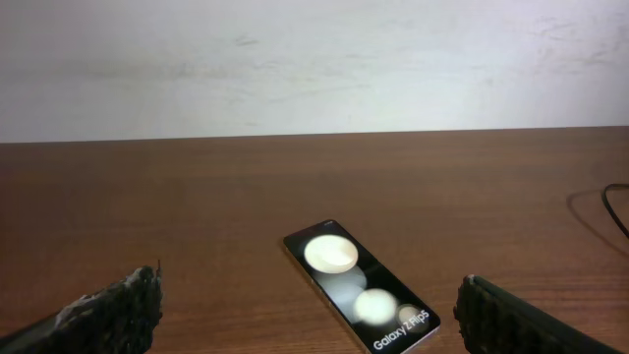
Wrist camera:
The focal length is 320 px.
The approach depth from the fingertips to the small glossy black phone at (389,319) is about 12.4 cm.
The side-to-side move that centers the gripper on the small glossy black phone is 6.6 cm right.
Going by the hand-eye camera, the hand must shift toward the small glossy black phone down.
